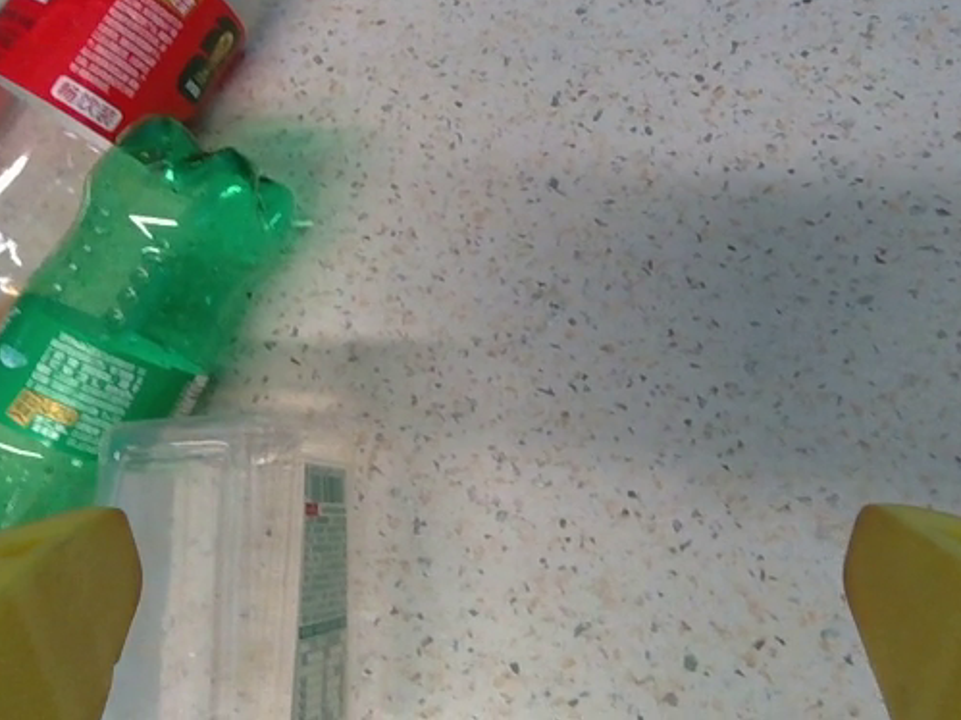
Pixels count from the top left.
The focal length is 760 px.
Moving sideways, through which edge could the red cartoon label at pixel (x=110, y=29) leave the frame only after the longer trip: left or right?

right

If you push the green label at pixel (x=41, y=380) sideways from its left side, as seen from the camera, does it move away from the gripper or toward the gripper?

toward the gripper

